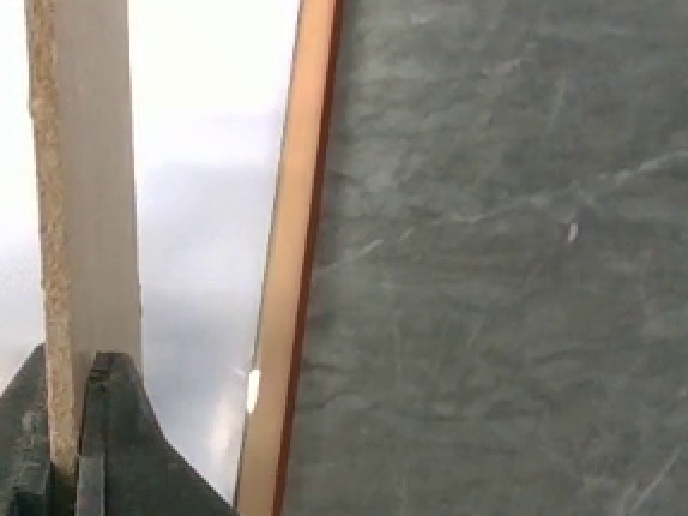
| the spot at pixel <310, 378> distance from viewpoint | 49.3 cm. |
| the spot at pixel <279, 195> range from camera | 51.2 cm. |
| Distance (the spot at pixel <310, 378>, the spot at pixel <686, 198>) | 18.0 cm. |
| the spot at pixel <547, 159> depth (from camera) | 49.7 cm. |
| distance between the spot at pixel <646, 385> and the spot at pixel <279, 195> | 18.1 cm. |
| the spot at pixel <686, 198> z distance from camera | 48.3 cm. |
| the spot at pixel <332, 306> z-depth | 49.9 cm. |
